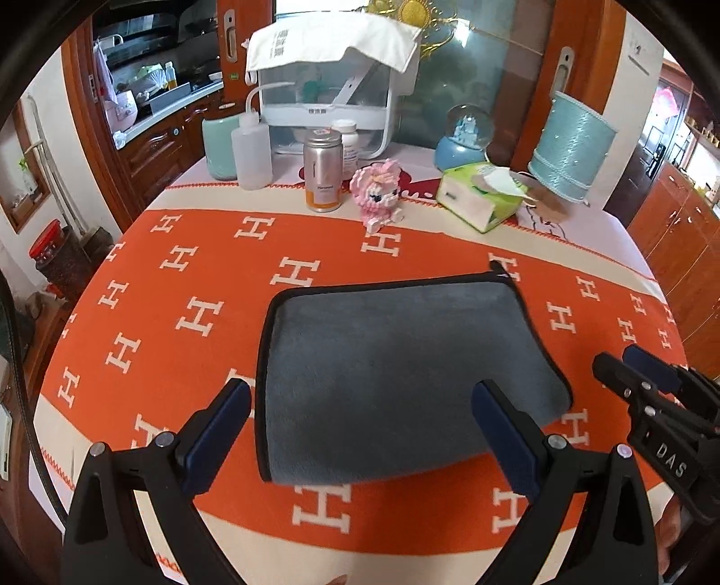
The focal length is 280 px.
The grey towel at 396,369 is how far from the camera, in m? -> 0.24 m
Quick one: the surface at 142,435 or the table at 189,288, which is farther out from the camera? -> the table at 189,288
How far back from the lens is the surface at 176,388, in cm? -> 22 cm
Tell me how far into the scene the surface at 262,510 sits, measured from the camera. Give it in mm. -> 170 mm
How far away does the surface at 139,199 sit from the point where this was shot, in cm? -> 95 cm
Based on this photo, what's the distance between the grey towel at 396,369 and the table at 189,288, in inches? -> 10 in
